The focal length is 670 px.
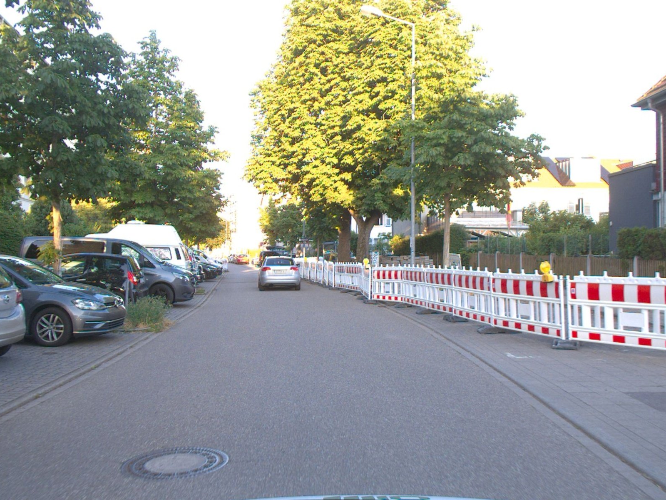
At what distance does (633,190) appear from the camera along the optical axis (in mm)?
24432

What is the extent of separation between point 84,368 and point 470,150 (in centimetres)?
1377

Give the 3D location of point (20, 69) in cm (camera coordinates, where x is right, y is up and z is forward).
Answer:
(-667, 367, 1440)

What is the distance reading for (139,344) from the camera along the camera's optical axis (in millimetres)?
11220

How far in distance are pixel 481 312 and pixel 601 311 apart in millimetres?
3865

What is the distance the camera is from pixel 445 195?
21351 mm

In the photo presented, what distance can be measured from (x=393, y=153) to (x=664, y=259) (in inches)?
622

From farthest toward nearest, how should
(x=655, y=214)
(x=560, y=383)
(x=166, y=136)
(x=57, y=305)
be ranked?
1. (x=166, y=136)
2. (x=655, y=214)
3. (x=57, y=305)
4. (x=560, y=383)

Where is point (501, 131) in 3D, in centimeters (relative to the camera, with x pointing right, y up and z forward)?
(507, 339, 2009)

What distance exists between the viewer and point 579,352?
991cm

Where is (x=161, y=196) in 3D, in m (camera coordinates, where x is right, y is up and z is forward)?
(-6.71, 1.98, 26.37)

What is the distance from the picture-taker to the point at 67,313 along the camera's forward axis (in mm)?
11035

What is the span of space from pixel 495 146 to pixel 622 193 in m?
9.18

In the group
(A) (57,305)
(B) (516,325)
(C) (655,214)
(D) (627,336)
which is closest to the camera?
(D) (627,336)

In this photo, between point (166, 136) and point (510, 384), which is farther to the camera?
point (166, 136)

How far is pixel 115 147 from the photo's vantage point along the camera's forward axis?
16.2 m

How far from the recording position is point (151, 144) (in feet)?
85.8

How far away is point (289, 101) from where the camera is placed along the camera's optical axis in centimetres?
3514

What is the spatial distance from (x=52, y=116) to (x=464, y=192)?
483 inches

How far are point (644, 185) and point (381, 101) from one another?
12855 millimetres

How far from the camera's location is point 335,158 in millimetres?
35082

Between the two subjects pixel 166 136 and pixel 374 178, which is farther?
pixel 374 178

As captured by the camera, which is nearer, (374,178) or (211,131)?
(211,131)
